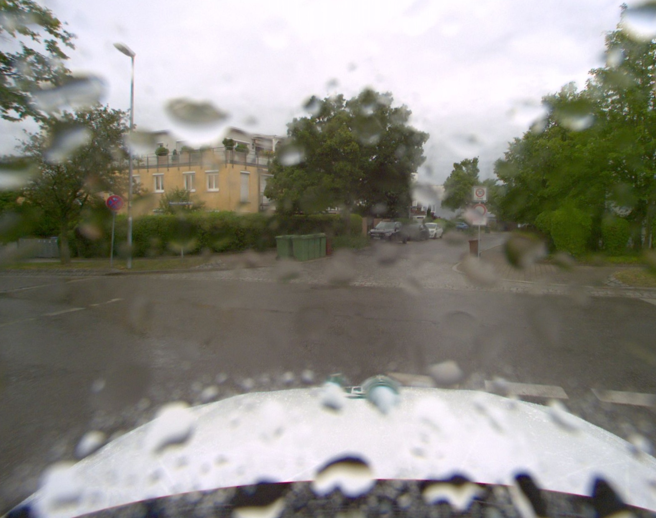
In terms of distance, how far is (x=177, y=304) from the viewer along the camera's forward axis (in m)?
9.05

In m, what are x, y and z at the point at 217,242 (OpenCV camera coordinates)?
(-5.68, -0.93, 21.64)

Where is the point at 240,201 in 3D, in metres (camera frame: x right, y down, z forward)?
(-6.00, -4.03, 28.49)

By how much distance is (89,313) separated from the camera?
8.52 metres

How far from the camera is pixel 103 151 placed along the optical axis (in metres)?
16.0

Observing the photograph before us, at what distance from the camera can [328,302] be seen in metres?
8.57

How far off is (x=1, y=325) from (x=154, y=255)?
616 inches

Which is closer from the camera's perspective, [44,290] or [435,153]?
[44,290]

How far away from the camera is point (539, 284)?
35.1ft

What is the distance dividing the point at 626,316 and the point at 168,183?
1185 inches

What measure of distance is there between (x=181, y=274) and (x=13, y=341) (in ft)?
26.1

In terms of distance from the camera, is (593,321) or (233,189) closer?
(593,321)

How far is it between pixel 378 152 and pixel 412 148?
180cm

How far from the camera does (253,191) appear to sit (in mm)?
29433

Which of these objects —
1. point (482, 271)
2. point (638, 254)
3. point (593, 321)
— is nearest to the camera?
point (593, 321)

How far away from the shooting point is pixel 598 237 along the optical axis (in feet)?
61.8

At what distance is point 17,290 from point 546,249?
21407mm

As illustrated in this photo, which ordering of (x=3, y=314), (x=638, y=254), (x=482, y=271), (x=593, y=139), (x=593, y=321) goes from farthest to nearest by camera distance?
(x=593, y=139), (x=638, y=254), (x=482, y=271), (x=3, y=314), (x=593, y=321)

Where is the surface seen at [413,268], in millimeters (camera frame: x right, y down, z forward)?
(3344, 334, 15412)

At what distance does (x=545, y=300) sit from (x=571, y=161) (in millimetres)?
16569

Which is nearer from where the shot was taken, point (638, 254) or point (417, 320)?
point (417, 320)

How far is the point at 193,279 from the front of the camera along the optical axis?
43.8ft

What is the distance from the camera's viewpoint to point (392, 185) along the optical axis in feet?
81.3
